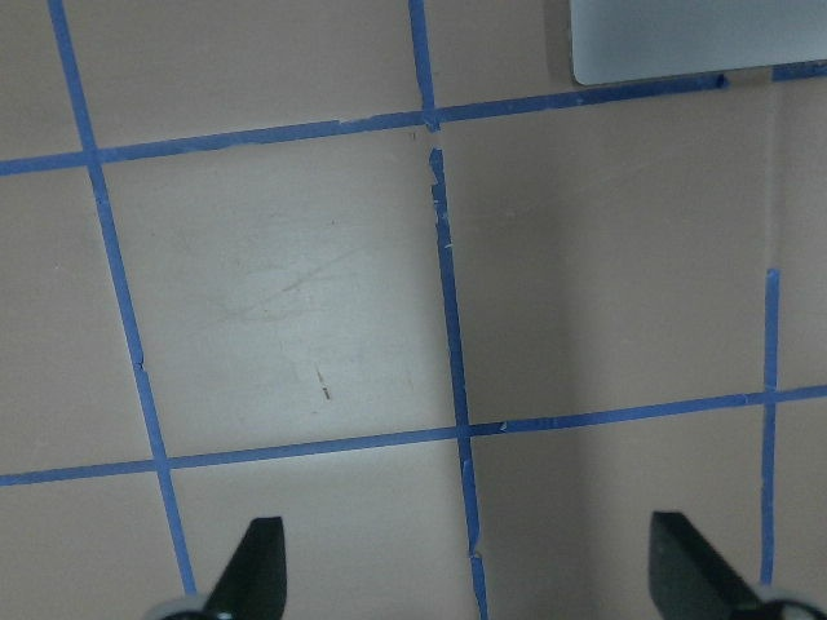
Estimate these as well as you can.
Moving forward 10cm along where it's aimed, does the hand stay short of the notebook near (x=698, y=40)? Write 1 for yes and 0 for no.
1
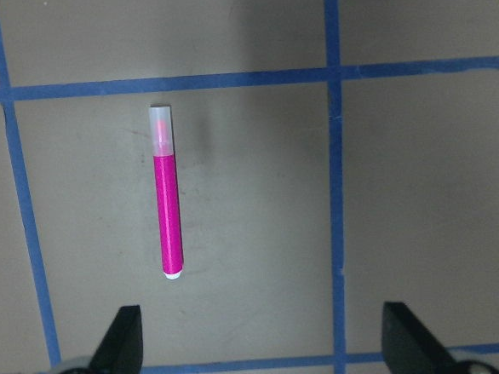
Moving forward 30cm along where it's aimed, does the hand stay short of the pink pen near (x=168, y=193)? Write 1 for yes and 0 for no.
0
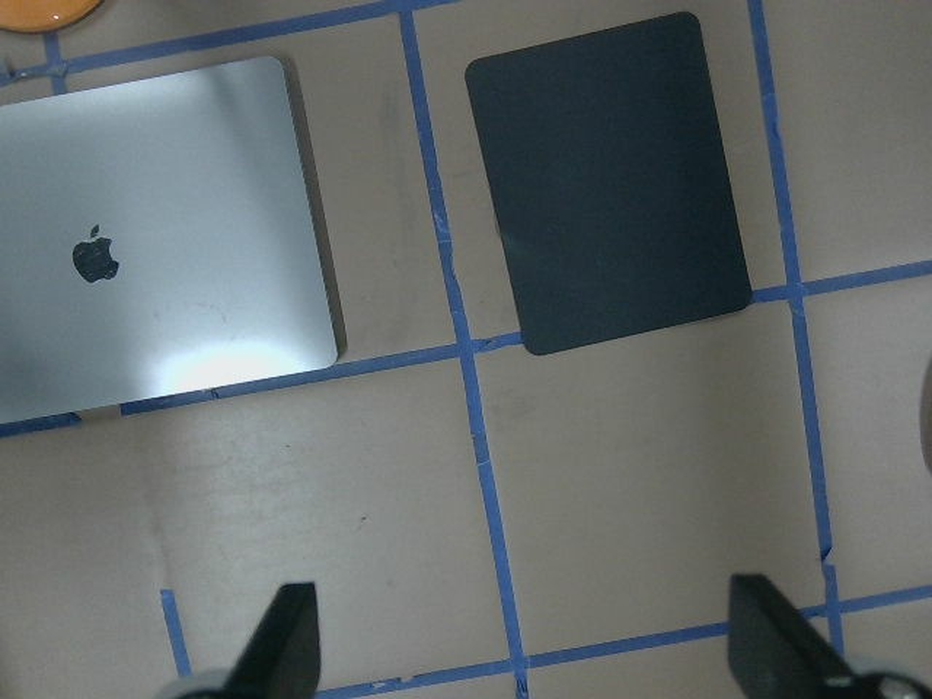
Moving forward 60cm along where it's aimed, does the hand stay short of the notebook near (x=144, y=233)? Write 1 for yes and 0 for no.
0
